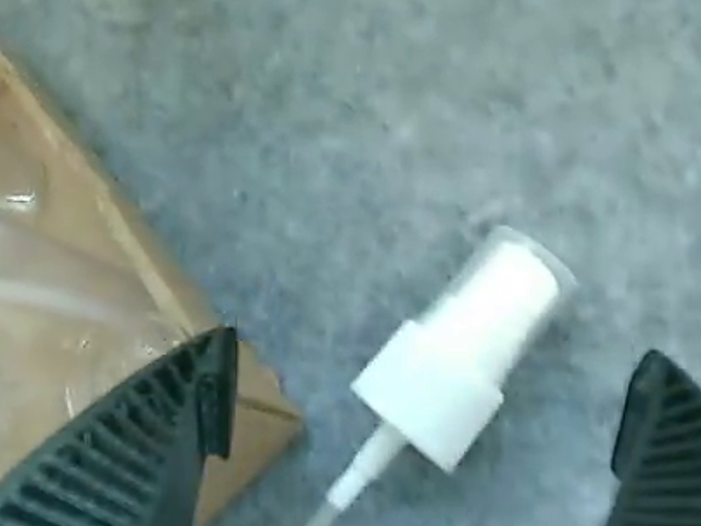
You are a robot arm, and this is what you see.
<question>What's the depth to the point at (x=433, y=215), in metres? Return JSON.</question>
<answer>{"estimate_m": 0.17}</answer>
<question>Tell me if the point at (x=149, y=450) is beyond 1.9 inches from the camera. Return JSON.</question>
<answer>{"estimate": true}</answer>
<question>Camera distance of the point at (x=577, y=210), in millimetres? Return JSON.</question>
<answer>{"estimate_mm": 157}</answer>
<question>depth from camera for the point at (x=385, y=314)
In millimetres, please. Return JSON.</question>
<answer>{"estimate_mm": 165}</answer>
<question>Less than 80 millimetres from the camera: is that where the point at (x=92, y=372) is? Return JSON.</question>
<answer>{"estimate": false}</answer>
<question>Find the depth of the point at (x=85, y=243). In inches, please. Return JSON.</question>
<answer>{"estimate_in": 8}</answer>
